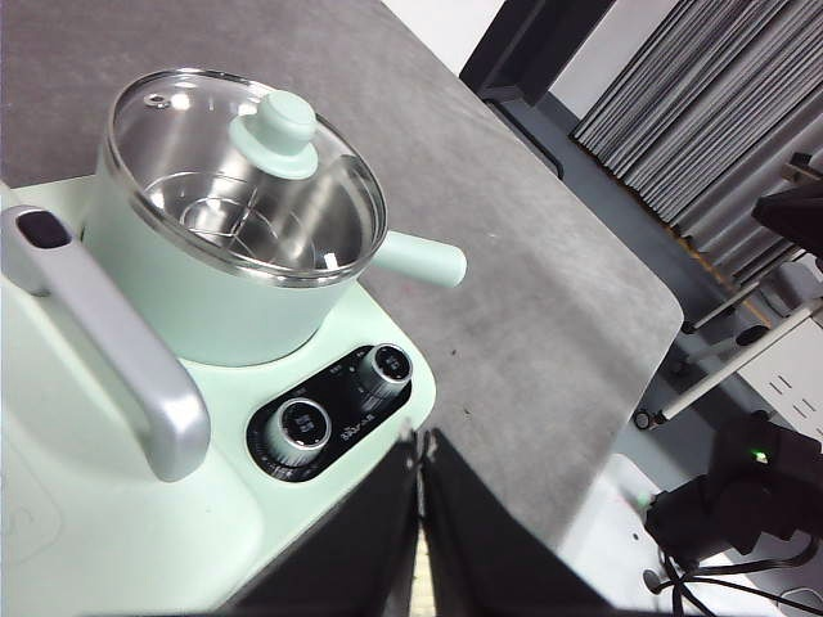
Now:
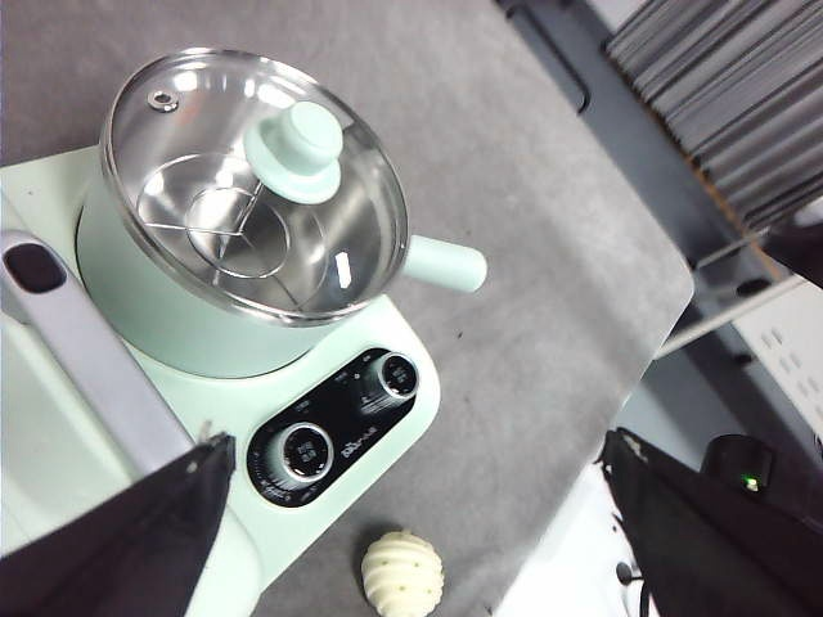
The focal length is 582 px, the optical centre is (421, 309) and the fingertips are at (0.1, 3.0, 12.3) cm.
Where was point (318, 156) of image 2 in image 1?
[294, 131]
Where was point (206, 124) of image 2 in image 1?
[198, 144]
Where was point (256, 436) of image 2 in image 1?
[256, 416]
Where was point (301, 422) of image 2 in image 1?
[298, 397]
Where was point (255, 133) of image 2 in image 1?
[239, 124]
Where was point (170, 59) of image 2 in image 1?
[164, 75]
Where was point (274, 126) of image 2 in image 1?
[254, 115]
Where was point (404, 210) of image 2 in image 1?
[381, 201]
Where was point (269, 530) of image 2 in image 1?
[271, 501]
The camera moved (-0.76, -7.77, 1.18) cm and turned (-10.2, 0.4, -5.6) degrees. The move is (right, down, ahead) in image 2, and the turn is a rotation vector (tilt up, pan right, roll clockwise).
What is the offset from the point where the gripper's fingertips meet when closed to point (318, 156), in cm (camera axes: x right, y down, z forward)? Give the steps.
In image 1: (294, 131)
Lens distortion: small
Without the rotation = (294, 131) rotated by (10.2, -0.4, 5.6) degrees = (304, -4)
Disparity in y = -4 − 156 = -160 px
Pixels from centre = -4 − 309 = -313 px
Depth = (focal length × move down − pixels from centre × move ahead) ÷ disparity = (582 × (-7.77) − (-313) × 1.18) ÷ (-160) = (-4522.14 − (-369.34)) ÷ (-160) = -4152.8 ÷ (-160) = 26.0 cm
Right of the camera = (x − centre x) × depth ÷ focal length = (318 − 421) × 26.0 ÷ 582 = -4.6 cm
Down from the camera = (y − centre y) × depth ÷ focal length = (156 − 309) × 26.0 ÷ 582 = -6.8 cm
Offset = (right, down, depth) − fingertips = (-4.6, -6.8, 26.0) − (0.1, 3.0, 12.3) = (-4.7, -9.8, 13.7) cm
Would the fingertips close on that exact spot? no
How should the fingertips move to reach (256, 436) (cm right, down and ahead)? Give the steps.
In image 1: (256, 416)
Lens distortion: small
Without the rotation = (256, 416) rotated by (10.2, -0.4, 5.6) degrees = (249, 295)
Disparity in y = 295 − 436 = -141 px
Pixels from centre = 295 − 309 = -14 px
Depth = (focal length × move down − pixels from centre × move ahead) ÷ disparity = (582 × (-7.77) − (-14) × 1.18) ÷ (-141) = (-4522.14 − (-16.52)) ÷ (-141) = -4505.62 ÷ (-141) = 32.0 cm
Right of the camera = (x − centre x) × depth ÷ focal length = (256 − 421) × 32.0 ÷ 582 = -9.1 cm
Down from the camera = (y − centre y) × depth ÷ focal length = (436 − 309) × 32.0 ÷ 582 = 7.0 cm
Offset = (right, down, depth) − fingertips = (-9.1, 7.0, 32.0) − (0.1, 3.0, 12.3) = (-9.2, 4.0, 19.7) cm
Would the fingertips close on that exact spot? no
